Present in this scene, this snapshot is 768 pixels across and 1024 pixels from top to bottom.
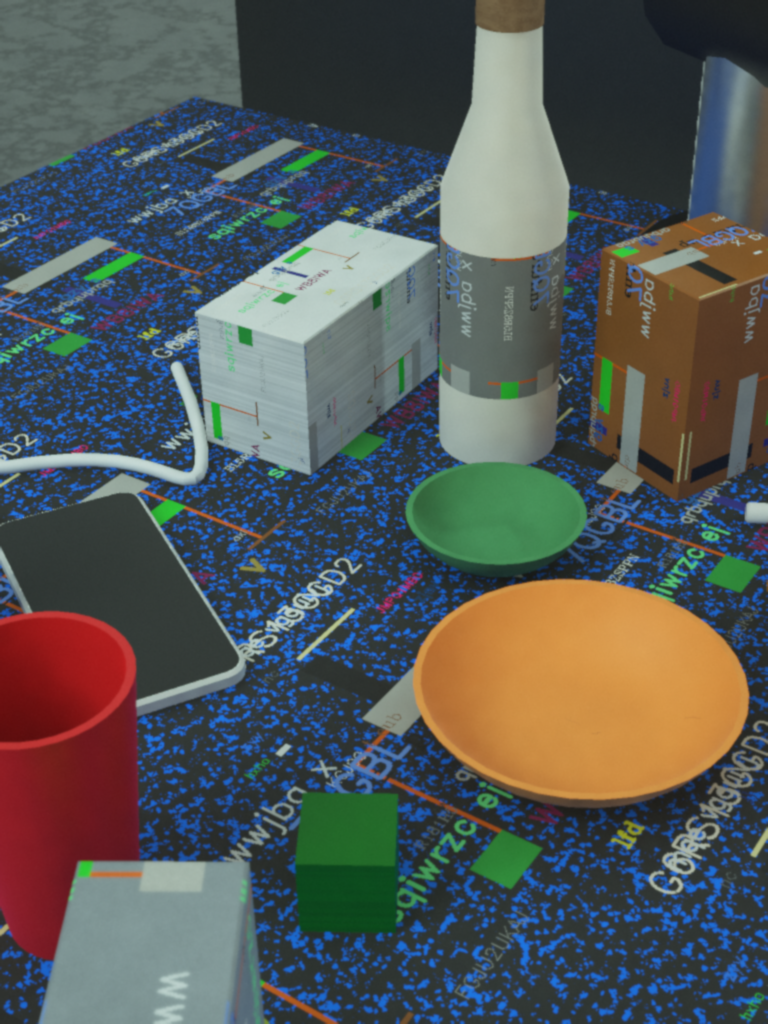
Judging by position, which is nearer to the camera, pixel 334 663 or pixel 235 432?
pixel 334 663

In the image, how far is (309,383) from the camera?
2.449 feet

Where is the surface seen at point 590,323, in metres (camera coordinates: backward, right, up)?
(-0.903, 0.120, 0.110)

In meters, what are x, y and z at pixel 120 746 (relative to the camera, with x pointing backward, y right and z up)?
(-0.485, -0.082, -0.073)

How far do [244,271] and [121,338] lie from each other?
0.354 feet

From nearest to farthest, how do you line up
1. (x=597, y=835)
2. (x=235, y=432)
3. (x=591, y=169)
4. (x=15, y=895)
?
(x=15, y=895)
(x=597, y=835)
(x=235, y=432)
(x=591, y=169)

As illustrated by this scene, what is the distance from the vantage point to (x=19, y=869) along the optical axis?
1.632ft

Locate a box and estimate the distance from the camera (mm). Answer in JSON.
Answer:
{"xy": [318, 344], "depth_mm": 743}

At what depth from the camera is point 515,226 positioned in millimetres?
703

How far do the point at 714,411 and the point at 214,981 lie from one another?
1.609 ft

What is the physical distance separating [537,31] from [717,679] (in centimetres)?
29.0

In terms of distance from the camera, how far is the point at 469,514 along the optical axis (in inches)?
28.95

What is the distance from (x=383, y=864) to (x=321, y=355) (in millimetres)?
303

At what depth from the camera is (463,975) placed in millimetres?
520

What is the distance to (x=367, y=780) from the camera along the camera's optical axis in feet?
1.96

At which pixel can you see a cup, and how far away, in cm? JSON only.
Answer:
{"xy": [66, 772], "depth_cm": 47.1}

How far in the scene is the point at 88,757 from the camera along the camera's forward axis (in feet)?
1.55

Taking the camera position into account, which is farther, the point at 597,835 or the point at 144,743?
the point at 144,743

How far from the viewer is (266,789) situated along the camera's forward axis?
594mm
